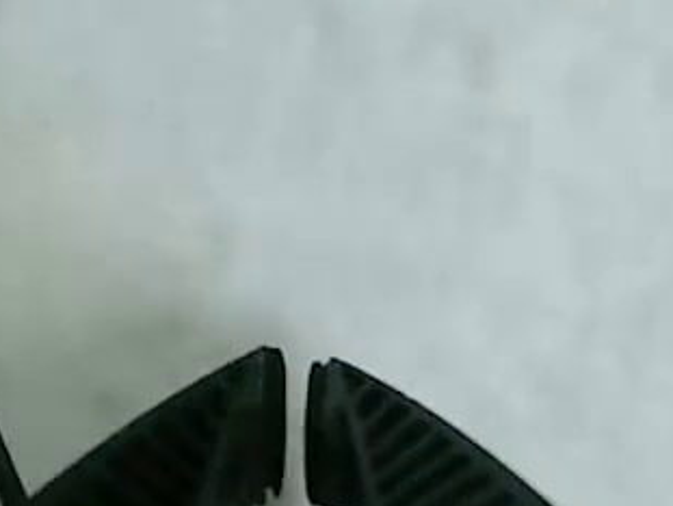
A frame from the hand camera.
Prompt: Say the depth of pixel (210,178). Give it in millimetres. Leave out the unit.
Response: 138

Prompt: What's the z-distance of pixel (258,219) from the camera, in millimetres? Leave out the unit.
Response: 137

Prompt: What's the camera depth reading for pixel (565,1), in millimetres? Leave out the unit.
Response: 138

